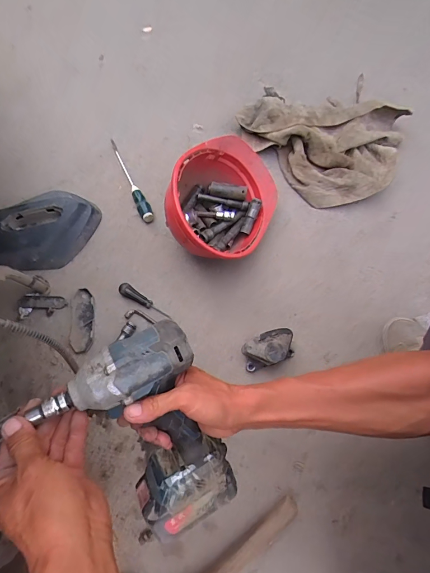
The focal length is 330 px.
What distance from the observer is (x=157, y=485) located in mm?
379

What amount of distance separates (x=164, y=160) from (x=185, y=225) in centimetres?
34.7

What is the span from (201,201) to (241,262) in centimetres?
16.1

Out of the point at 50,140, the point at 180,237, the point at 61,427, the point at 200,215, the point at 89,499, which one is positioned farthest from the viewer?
the point at 50,140

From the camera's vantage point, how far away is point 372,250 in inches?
29.28

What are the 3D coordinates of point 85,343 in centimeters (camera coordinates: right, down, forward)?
(-25.7, 11.4, 65.4)

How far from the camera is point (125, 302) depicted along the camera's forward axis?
0.686m

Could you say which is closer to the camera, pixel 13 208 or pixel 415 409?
pixel 415 409

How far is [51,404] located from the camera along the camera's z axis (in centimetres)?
32.6

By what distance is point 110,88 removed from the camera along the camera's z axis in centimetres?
106.0

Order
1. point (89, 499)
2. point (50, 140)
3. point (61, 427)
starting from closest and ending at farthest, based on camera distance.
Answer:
1. point (89, 499)
2. point (61, 427)
3. point (50, 140)

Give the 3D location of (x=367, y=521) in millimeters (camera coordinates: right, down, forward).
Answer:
(249, 385, 539)

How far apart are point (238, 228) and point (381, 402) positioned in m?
0.447

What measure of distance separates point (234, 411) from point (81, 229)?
0.563 meters

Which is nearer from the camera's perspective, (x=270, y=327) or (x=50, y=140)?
(x=270, y=327)

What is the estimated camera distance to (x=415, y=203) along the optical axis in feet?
2.584

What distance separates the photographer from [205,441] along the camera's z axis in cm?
40.4

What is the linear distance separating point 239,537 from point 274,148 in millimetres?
827

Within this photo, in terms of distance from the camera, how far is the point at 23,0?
1.131 metres

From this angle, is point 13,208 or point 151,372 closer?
point 151,372

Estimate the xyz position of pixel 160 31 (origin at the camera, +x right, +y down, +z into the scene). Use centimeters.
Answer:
(-16.5, -77.1, 99.4)

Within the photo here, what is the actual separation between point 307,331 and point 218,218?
0.303m

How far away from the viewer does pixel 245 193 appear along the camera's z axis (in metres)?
0.717
